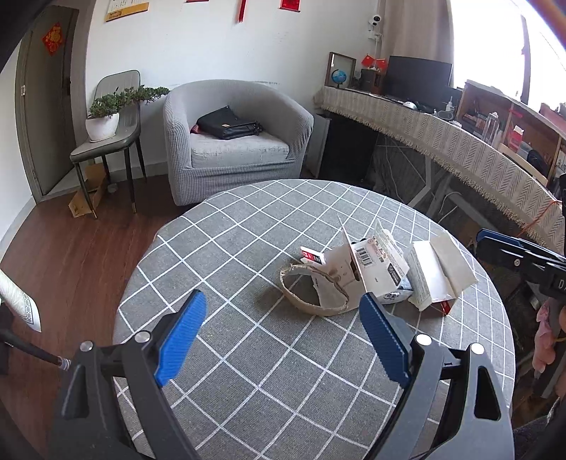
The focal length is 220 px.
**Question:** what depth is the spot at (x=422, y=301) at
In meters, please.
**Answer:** 0.170 meters

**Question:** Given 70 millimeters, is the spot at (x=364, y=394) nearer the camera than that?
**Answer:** no

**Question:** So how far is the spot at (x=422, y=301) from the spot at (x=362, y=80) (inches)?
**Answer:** 68.8 inches

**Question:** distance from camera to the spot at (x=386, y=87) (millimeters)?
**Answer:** 1254 millimeters

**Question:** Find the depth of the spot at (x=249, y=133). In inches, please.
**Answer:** 42.2 inches

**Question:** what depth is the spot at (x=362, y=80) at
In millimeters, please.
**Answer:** 1288 millimeters

